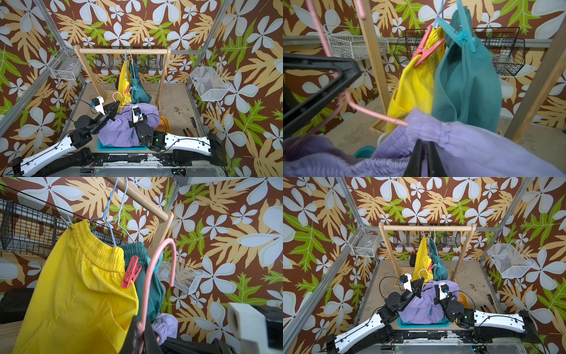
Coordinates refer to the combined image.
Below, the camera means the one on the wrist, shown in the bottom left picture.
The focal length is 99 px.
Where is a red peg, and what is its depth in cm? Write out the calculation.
Pixel: (131, 272)
Opposite edges: (126, 288), (138, 258)
Size in pixels = √((138 - 126)² + (288 - 258)²) = 32 px
Real size ≈ 5.2 cm
Depth = focal length × real size / size in pixels = 99 × 5.2 / 32 = 16.1 cm
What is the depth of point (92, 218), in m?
0.494
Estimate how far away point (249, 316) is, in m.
0.100
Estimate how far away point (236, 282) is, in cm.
52.7
